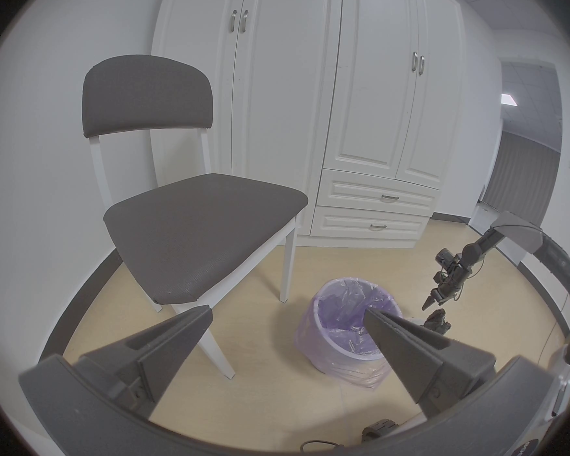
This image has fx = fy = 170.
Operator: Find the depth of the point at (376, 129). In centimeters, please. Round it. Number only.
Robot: 63
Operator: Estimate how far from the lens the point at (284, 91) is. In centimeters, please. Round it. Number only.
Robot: 54
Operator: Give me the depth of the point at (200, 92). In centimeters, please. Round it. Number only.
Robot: 40
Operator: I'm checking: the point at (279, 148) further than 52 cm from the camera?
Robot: Yes
